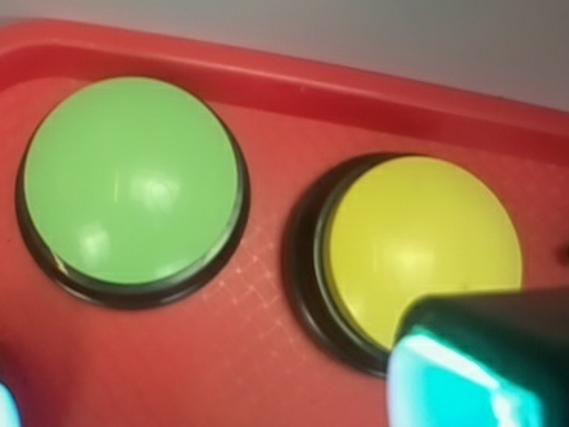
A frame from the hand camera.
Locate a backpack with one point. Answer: No backpack in this image
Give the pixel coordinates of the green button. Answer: 133,184
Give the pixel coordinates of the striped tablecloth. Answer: No striped tablecloth visible
